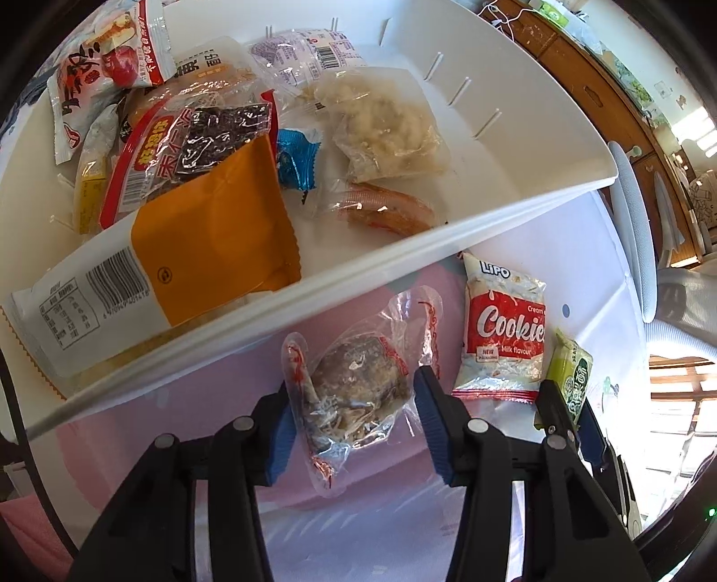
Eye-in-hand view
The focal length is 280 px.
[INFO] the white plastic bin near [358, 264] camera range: 5 centimeters.
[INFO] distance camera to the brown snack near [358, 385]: 10 centimeters.
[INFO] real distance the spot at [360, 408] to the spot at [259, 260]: 6 centimeters.
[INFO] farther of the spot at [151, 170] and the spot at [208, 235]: The spot at [151, 170].
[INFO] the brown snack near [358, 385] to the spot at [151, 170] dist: 12 centimeters.
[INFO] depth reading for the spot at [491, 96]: 14 centimeters.
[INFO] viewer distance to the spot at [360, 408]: 9 centimeters.
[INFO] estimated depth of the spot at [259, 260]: 7 centimeters.
